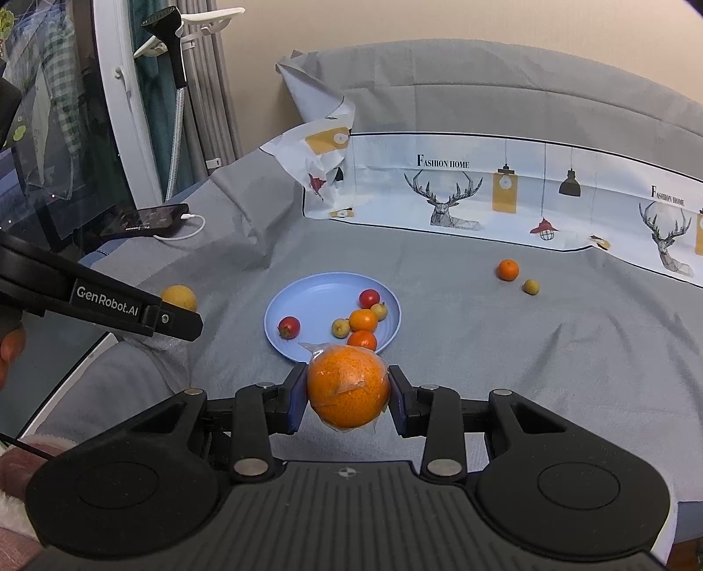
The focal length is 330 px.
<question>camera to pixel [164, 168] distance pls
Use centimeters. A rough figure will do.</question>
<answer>97 centimeters</answer>
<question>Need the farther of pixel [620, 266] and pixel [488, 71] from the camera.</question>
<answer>pixel [488, 71]</answer>
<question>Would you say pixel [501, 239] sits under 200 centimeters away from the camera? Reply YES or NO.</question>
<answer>YES</answer>
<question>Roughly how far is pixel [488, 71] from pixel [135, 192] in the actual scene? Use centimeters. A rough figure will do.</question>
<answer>123 centimeters</answer>
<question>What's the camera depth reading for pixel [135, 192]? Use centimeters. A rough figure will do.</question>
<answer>103 centimeters</answer>
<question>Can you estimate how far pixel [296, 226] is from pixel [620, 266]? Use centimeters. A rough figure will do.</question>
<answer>71 centimeters</answer>
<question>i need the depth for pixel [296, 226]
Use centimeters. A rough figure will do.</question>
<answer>71 centimeters</answer>
